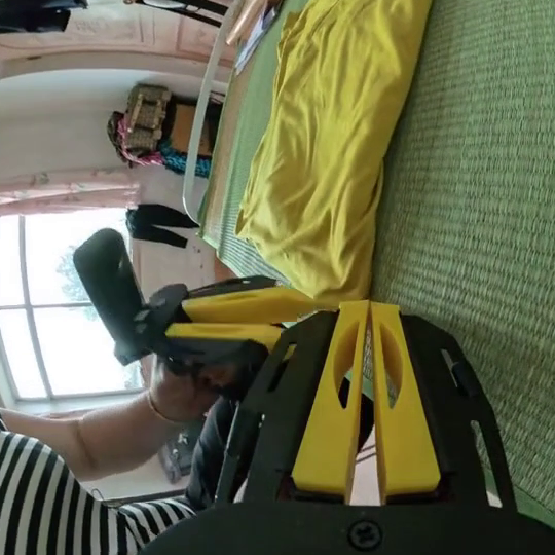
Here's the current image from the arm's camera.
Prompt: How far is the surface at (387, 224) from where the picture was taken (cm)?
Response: About 19.2cm from the camera.

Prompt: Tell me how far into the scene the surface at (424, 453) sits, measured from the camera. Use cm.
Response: It's about 5.4cm away.

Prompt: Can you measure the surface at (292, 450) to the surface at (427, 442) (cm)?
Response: Somewhere around 3.4cm.

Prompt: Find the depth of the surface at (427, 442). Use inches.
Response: Around 2.2in.

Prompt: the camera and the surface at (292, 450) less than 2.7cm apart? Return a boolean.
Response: False

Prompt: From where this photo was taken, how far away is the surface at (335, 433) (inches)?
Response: Estimated at 2.6in.

